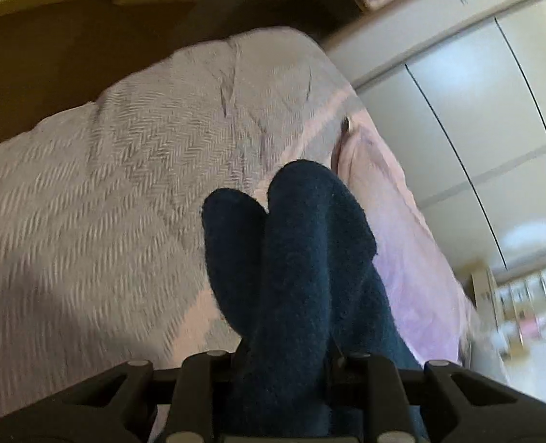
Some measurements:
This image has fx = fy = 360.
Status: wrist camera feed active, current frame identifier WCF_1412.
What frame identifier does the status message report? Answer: WCF_1412
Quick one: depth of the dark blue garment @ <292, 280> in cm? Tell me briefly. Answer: Maybe 10.6 cm.
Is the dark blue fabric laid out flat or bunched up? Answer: Bunched up
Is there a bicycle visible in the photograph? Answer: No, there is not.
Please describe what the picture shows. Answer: A gripper at the lower edge is at a bunched piece of dark fabric above a pale, textured covering, with a light tiled floor in the background.
